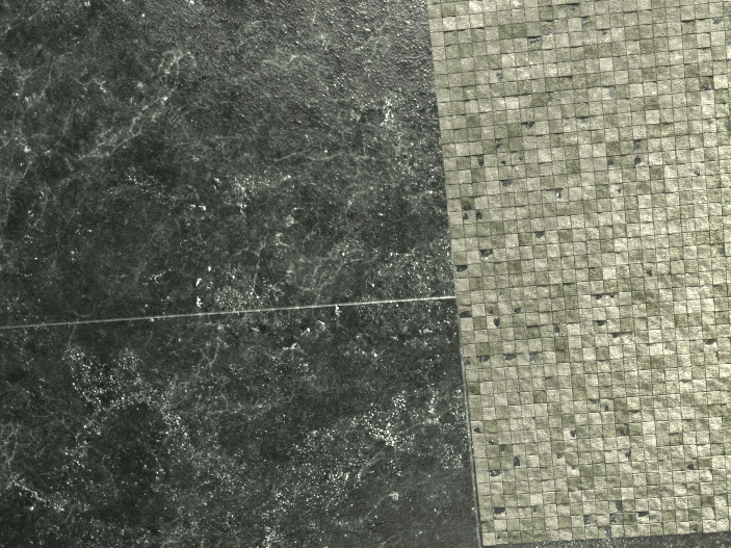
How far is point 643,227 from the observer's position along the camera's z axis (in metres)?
1.31

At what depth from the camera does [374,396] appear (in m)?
1.45

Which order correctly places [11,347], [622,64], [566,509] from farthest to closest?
[11,347], [566,509], [622,64]

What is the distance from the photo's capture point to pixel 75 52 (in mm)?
1507

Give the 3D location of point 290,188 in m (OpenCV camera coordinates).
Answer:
(-0.11, -0.13, 1.44)

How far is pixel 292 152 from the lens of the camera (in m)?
1.44

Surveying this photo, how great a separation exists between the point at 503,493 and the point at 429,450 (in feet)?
0.44

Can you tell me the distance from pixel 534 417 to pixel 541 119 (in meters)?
0.46

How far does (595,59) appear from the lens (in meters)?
1.30

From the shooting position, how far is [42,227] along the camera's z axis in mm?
1555

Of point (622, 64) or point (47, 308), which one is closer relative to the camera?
point (622, 64)

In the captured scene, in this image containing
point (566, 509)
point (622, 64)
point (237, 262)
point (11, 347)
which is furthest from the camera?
point (11, 347)

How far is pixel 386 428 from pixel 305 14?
2.12 feet

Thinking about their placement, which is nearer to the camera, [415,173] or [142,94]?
[415,173]

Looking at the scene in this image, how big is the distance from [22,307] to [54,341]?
0.07 m

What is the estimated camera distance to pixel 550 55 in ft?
4.33

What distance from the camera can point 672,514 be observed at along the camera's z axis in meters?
1.35

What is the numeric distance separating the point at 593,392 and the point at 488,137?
42 cm

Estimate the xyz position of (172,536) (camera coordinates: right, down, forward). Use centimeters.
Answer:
(-31, 43, 156)

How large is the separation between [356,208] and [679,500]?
67cm

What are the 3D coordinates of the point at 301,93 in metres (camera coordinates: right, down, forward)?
(-0.09, -0.27, 1.42)

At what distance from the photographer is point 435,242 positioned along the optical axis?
140 centimetres
